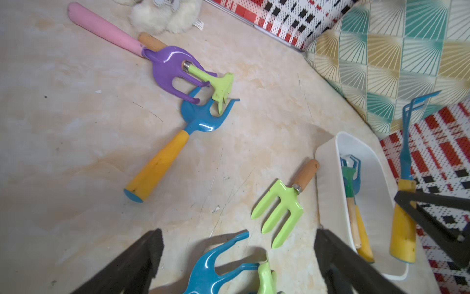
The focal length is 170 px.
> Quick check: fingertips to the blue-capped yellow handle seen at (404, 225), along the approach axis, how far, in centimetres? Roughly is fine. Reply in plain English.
The blue-capped yellow handle seen at (404, 225) is 9 cm ahead.
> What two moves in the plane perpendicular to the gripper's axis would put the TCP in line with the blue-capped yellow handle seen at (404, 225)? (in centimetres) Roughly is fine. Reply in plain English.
The sideways and vertical offset from the gripper's axis to the blue-capped yellow handle seen at (404, 225) is 22 cm right and 10 cm down.
